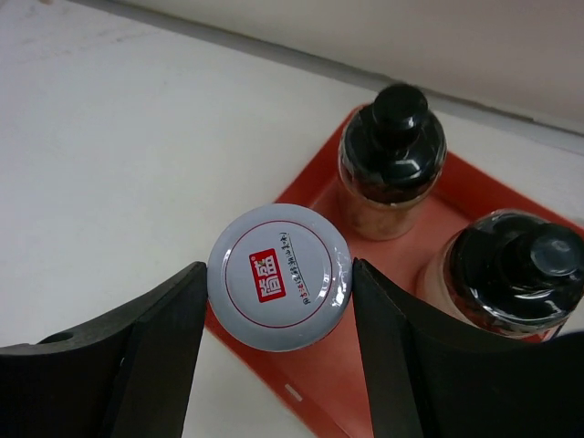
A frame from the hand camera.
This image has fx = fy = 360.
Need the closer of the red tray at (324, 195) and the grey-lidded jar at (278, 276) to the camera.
the grey-lidded jar
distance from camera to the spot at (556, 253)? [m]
about 0.134m
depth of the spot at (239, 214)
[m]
about 0.319m
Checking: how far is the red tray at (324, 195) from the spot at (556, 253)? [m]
about 0.193m
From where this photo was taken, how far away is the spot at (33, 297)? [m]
about 0.326m
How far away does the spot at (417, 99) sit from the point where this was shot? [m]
about 0.165m
